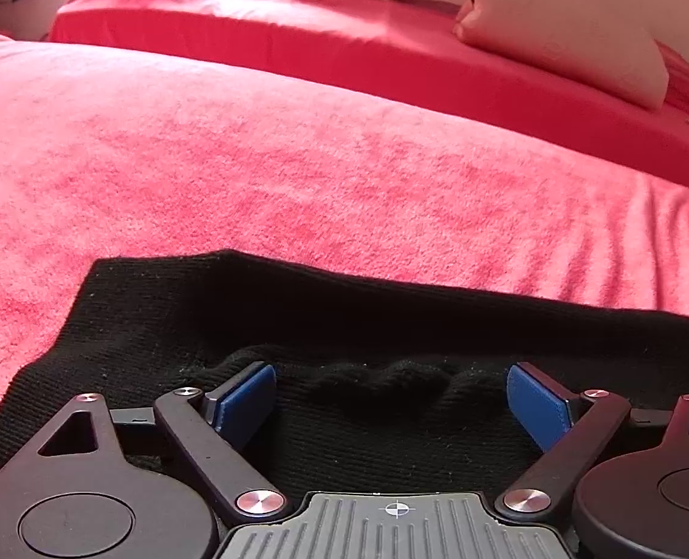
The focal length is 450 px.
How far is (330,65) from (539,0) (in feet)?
1.579

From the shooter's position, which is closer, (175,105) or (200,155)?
(200,155)

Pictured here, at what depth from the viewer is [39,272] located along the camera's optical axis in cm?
19.0

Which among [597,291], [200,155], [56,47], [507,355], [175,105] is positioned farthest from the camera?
[56,47]

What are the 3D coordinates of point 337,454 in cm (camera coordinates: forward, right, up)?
(12.5, -0.3, -5.1)

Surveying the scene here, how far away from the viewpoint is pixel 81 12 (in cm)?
73.5

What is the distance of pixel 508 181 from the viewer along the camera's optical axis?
1.072 feet

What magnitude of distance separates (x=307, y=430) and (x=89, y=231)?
0.561ft

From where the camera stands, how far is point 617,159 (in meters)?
0.765

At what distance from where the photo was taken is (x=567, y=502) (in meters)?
0.060

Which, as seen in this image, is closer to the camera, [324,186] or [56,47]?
[324,186]

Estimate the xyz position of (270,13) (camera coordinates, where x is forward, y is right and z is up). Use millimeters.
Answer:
(794, -163, 532)

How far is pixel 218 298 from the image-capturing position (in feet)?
0.496

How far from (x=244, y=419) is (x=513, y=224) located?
23.7 cm

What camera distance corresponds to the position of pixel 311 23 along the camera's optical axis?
76.5 centimetres

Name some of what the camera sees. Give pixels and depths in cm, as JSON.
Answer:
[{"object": "red bedcover", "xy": [254, 165], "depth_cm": 29.1}]

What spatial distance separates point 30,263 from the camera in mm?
192

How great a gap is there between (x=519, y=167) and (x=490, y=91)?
492 millimetres
